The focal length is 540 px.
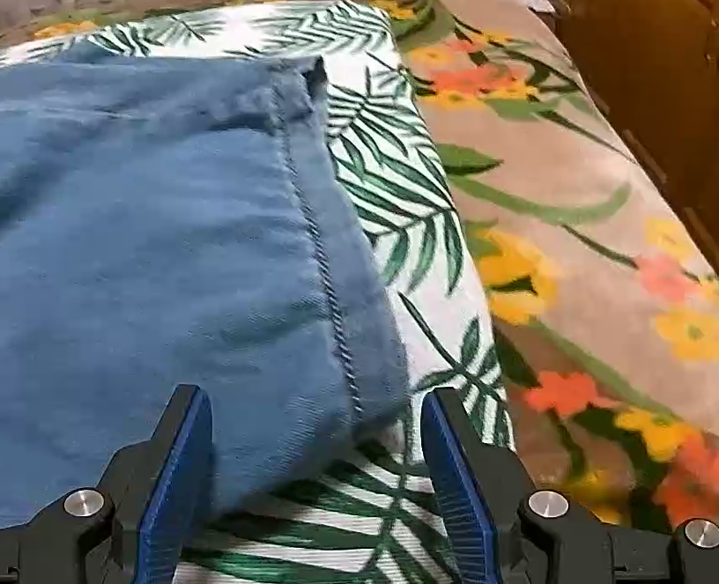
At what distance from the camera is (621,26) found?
4.396 ft

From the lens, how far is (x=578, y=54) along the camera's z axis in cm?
161.4

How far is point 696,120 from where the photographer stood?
3.597ft

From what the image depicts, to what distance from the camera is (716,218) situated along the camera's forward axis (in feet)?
3.50

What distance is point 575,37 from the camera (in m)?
1.61

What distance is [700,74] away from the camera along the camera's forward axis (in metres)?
1.05

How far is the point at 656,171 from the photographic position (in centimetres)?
128.6
